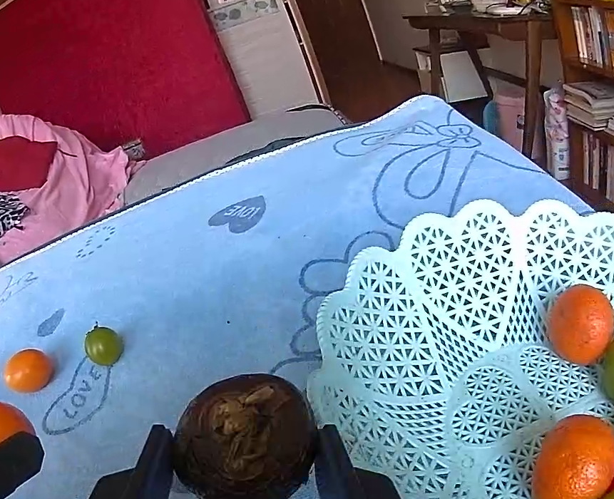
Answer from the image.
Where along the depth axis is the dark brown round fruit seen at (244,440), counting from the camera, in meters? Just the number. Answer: 0.101
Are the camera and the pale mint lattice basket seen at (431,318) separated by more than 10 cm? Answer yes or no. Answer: Yes.
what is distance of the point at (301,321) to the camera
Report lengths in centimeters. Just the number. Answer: 28.5
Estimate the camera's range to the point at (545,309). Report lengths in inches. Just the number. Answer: 8.7
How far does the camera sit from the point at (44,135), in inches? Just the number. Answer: 73.6
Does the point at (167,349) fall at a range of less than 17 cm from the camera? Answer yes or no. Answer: No.
